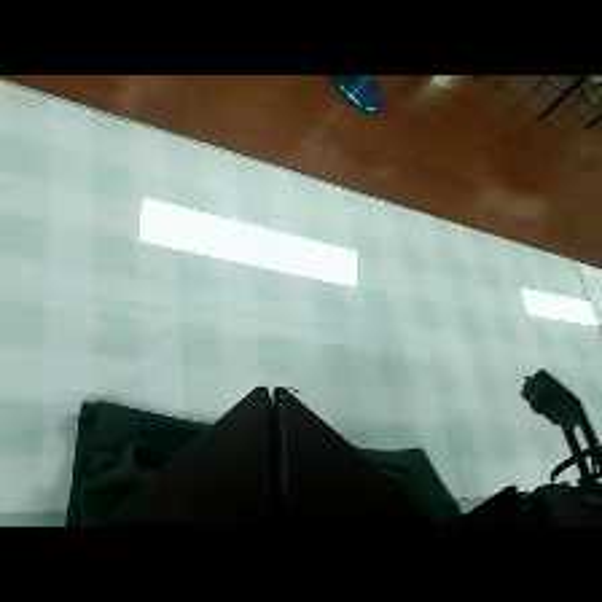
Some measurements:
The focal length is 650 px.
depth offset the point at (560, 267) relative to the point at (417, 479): 0.371 m
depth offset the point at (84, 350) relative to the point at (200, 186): -0.147 m
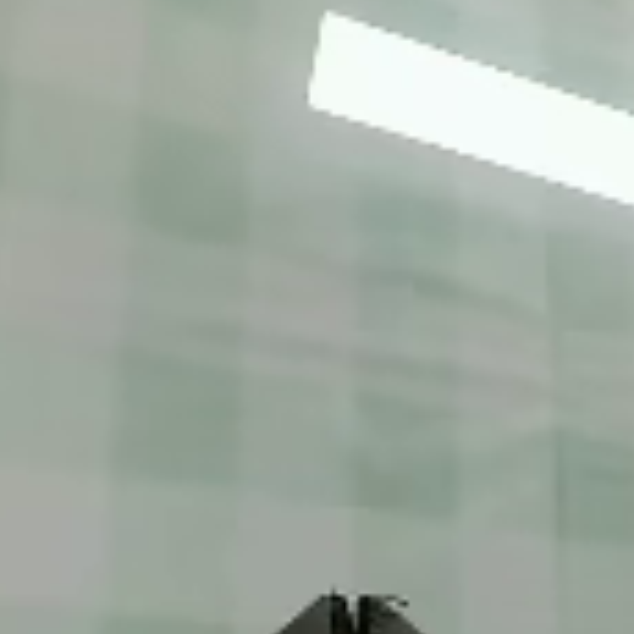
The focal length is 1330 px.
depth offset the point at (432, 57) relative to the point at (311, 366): 0.067 m
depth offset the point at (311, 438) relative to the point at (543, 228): -0.072 m
